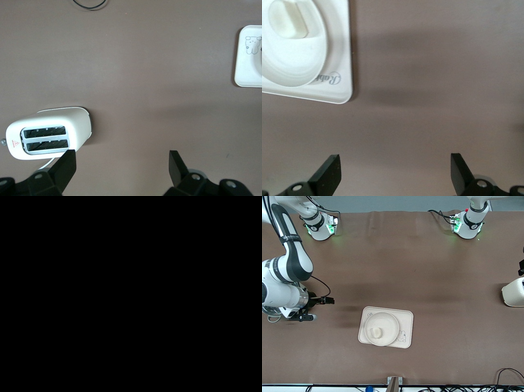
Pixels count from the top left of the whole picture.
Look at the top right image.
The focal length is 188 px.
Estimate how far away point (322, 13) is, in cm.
32.6
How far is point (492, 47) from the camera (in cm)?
28.5
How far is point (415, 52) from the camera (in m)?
0.32
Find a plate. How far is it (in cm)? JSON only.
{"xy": [295, 64], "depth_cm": 37.2}
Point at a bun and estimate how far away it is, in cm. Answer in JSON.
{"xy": [287, 19], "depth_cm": 30.8}
